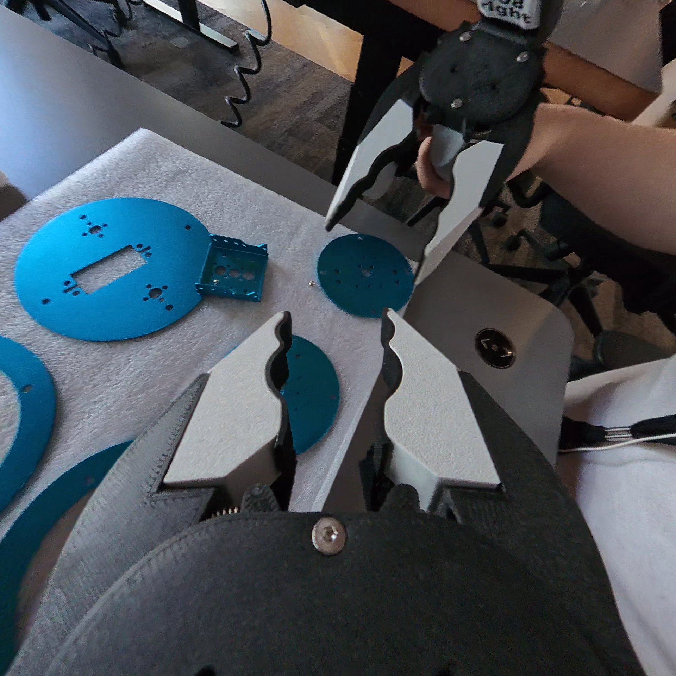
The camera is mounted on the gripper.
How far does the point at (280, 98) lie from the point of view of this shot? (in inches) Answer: 57.6 inches from the camera.
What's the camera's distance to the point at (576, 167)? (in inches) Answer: Approximately 10.1 inches.
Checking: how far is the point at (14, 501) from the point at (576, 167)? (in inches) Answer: Just about 18.0 inches.
